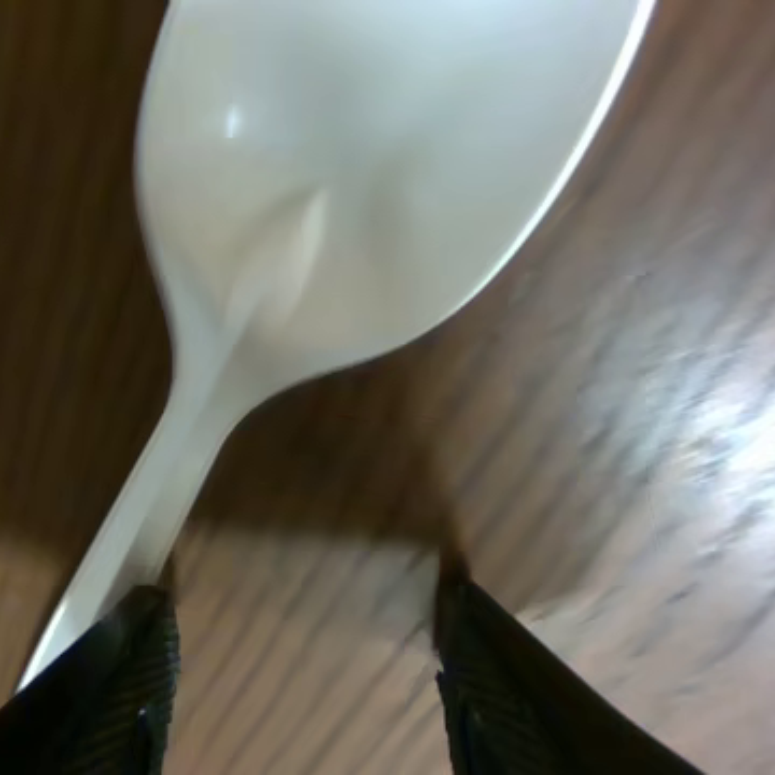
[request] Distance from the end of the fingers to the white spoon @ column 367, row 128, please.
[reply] 66mm.
